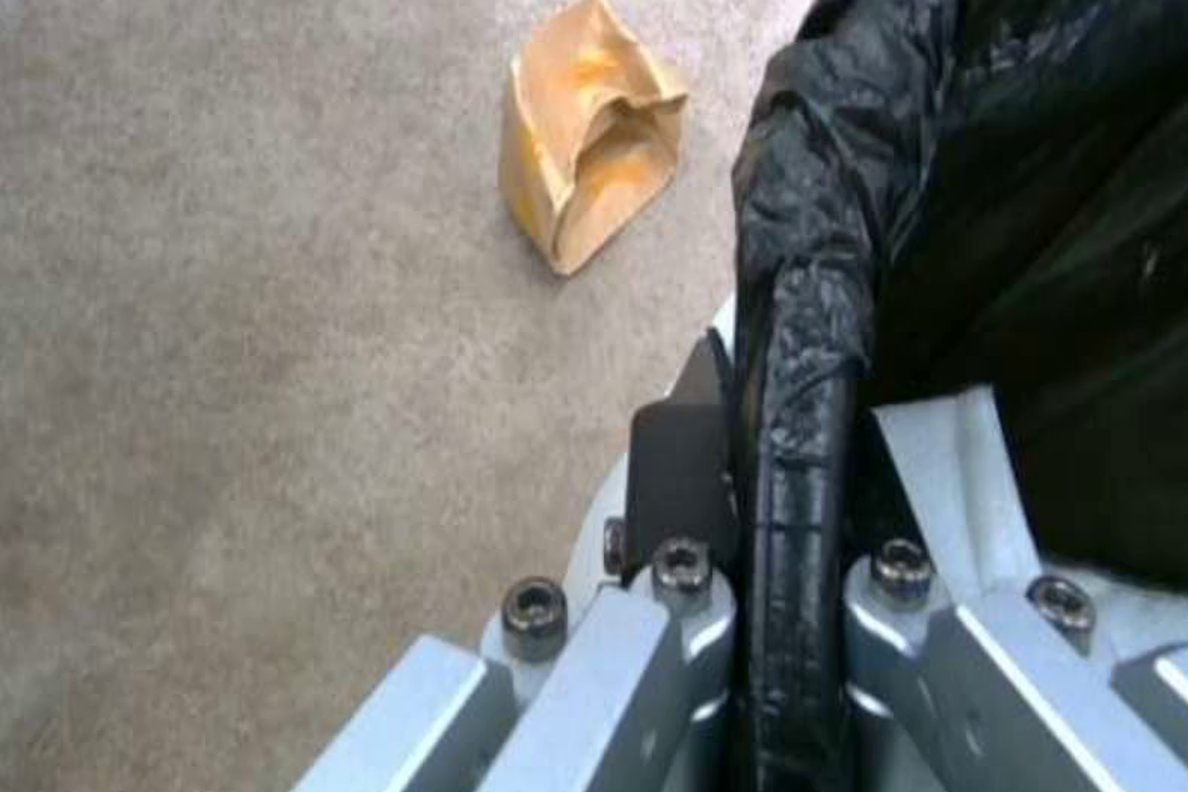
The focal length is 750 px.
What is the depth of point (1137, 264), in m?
0.19
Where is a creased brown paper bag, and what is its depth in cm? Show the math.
Location: (594, 103)
Opposite edges: (513, 60), (645, 203)
Size in the image = √((645 - 513)² + (203 - 60)²) = 195 px
Physical size ≈ 14.3 cm
Distance from the camera = focal length × physical size / size in the image = 750 × 14.3 / 195 = 55.0 cm
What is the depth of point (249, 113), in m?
0.54
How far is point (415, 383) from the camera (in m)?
0.49
